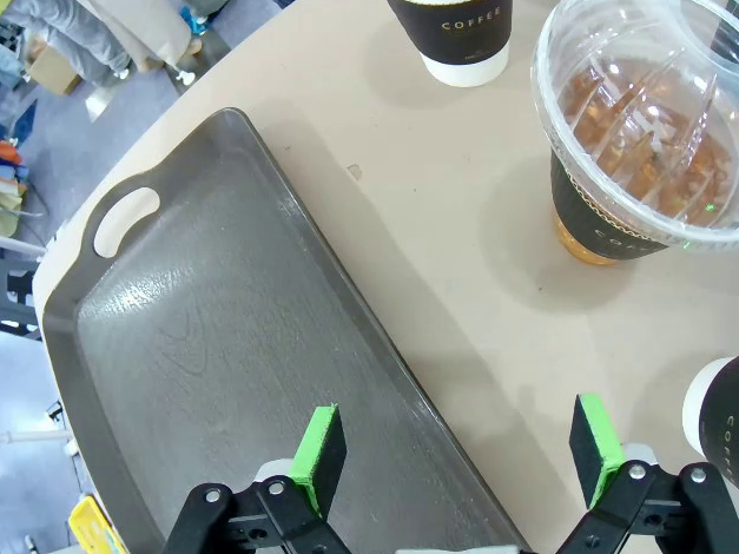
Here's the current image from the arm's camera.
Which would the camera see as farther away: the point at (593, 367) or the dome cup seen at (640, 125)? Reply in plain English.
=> The point at (593, 367), I'd say.
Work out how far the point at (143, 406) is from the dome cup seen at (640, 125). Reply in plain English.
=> Around 14.3 in, point to point.
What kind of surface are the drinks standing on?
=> They are standing on a smooth beige tabletop with a curved edge.
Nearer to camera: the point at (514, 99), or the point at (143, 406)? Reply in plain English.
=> the point at (514, 99)
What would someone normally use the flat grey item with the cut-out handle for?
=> Carrying food and drinks
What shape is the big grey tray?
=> Rectangular with rounded corners
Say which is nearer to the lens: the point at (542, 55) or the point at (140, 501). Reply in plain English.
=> It's the point at (542, 55).
